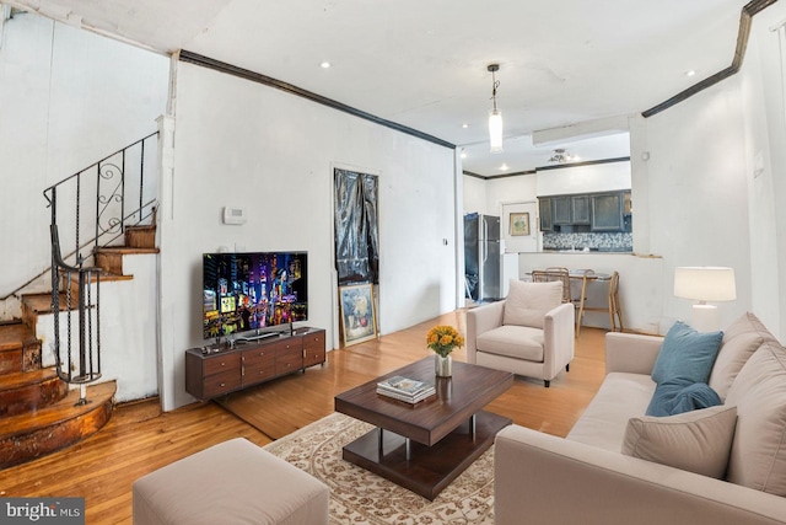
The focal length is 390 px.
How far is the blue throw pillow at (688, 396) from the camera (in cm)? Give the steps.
Endpoints: (645, 414), (720, 397)
True size ≈ 30.3 cm
Apparent size = √((720 − 645)² + (414 − 397)²) = 77 px
Depth = focal length × true size ÷ apparent size = 390 × 30.3 ÷ 77 = 153.5 cm
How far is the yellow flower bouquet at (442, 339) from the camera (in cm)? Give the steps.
Endpoints: (426, 341), (464, 341)
True size ≈ 24.9 cm
Apparent size = 464 − 426 = 38 px
Depth = focal length × true size ÷ apparent size = 390 × 24.9 ÷ 38 = 255.6 cm
